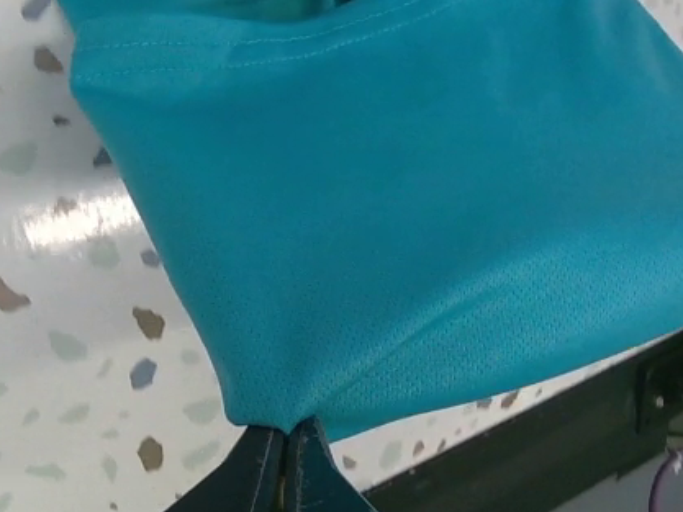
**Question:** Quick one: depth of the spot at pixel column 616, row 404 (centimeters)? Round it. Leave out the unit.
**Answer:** 52

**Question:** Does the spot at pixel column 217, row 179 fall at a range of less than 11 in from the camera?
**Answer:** Yes

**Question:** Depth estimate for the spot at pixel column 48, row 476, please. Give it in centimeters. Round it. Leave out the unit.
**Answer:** 28

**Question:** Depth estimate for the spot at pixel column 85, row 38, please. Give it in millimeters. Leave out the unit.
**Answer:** 198

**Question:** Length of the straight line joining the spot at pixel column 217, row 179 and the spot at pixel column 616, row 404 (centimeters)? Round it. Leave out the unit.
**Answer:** 46

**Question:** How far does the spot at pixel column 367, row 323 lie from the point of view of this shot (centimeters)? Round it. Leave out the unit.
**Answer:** 14

